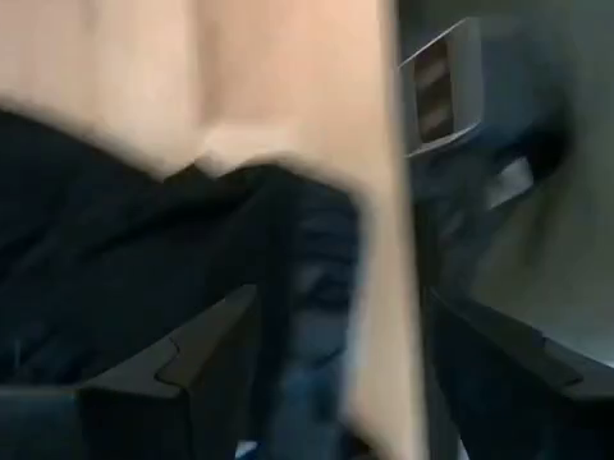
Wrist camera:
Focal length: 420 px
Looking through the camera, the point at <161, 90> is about 19 cm away.
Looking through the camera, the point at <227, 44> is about 20 cm away.
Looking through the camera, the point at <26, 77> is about 17 cm away.
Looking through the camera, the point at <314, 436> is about 17 cm away.
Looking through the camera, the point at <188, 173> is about 18 cm away.
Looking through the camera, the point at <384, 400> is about 21 cm away.
